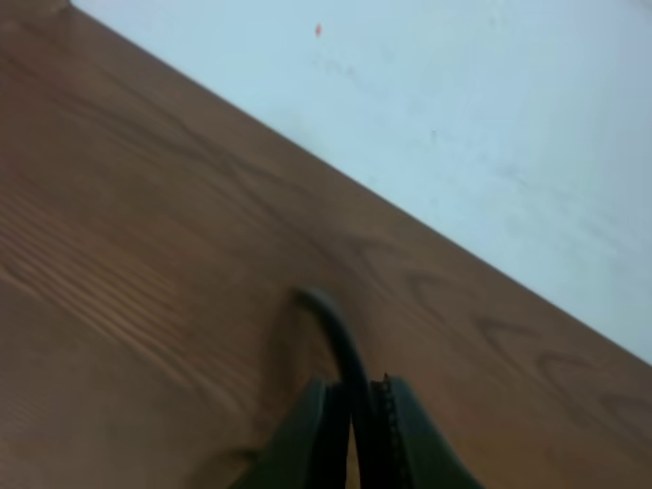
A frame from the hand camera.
The spot at pixel <265, 75> or the spot at pixel <2, 435>, which one's closer?
The spot at pixel <2, 435>
What depth would a depth sensor at the camera report for the spot at pixel <64, 128>?
Roughly 0.530 meters
Relative to the camera, is the spot at pixel <211, 433> farther off than the spot at pixel <245, 69>?
No
Checking: how far is the spot at pixel <273, 25> from my camera right now?
Roughly 0.531 meters
From where this photo was taken, how far away is the spot at pixel <103, 371>?
Roughly 0.405 meters
